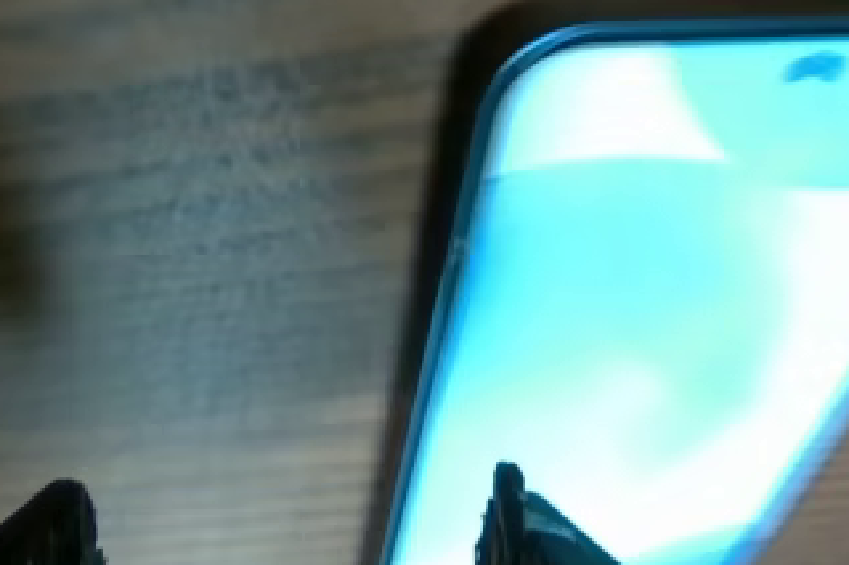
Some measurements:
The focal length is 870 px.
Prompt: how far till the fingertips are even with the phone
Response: 0.9 in more.

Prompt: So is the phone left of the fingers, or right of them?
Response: Looks like right.

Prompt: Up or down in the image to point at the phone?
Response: Up, as the camera sees it.

